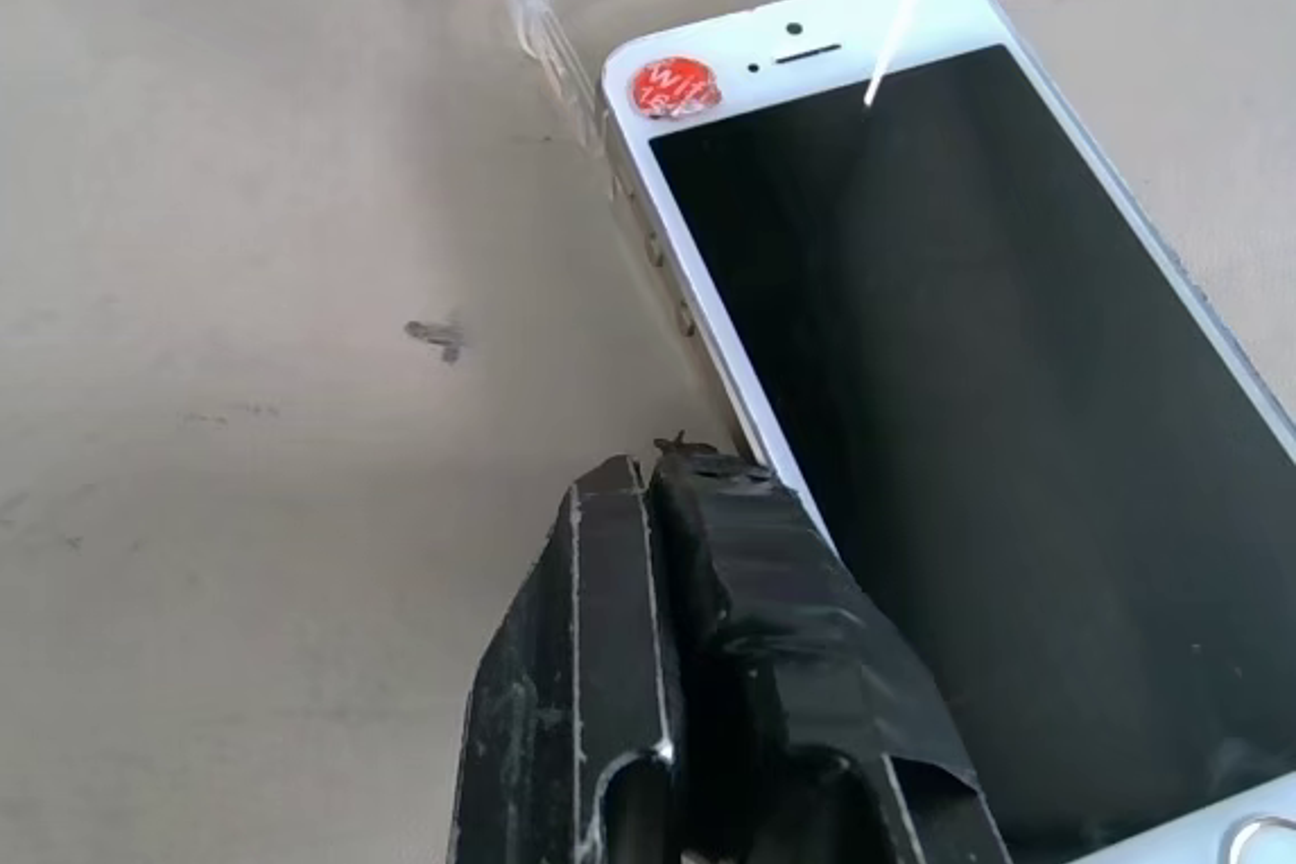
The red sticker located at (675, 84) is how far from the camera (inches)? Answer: 4.5
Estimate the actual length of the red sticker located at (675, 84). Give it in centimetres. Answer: 1.1
